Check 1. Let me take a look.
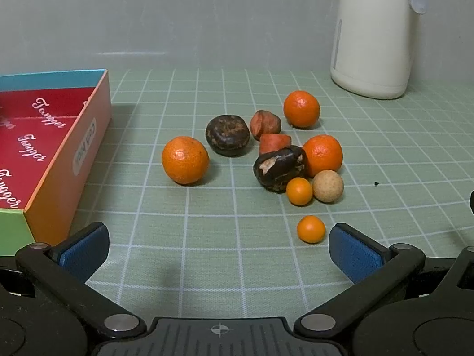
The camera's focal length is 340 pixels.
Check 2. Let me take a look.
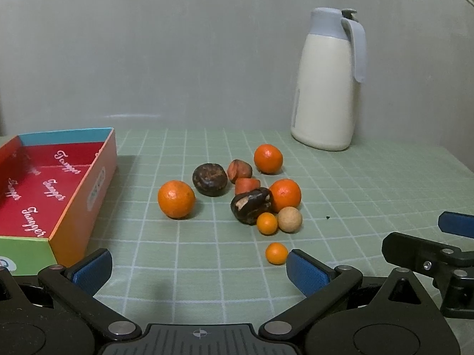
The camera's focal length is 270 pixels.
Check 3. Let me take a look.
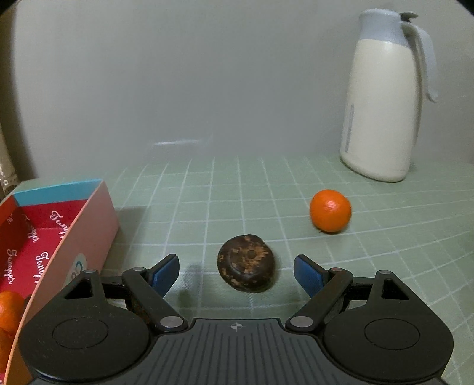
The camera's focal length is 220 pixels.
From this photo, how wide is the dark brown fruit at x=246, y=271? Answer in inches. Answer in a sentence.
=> That'd be about 1.6 inches.
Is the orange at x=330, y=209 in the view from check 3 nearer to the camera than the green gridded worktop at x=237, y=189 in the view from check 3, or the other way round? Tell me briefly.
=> Closer: the orange
